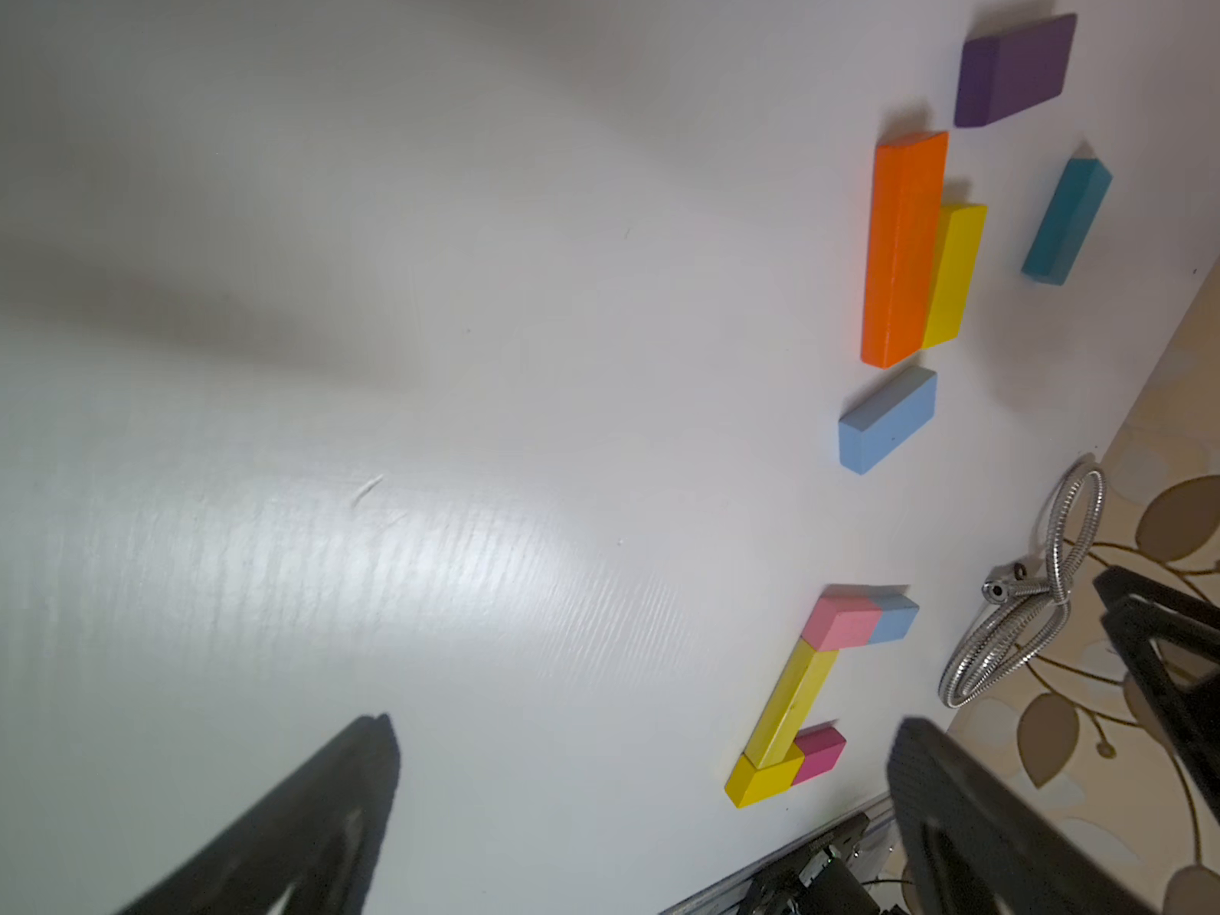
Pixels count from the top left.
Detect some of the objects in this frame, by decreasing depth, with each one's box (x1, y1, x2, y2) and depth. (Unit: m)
coiled metal cable: [938, 456, 1106, 708]; 0.519 m
pink block: [793, 724, 846, 785]; 0.397 m
light blue block: [867, 594, 919, 644]; 0.367 m
yellow block: [725, 743, 805, 809]; 0.341 m
yellow block: [744, 639, 838, 770]; 0.330 m
pink block: [802, 596, 882, 652]; 0.318 m
light blue block: [1022, 158, 1112, 285]; 0.285 m
light blue block: [839, 366, 937, 475]; 0.257 m
yellow block: [923, 204, 987, 348]; 0.233 m
purple block: [954, 14, 1077, 127]; 0.211 m
orange block: [862, 132, 948, 368]; 0.202 m

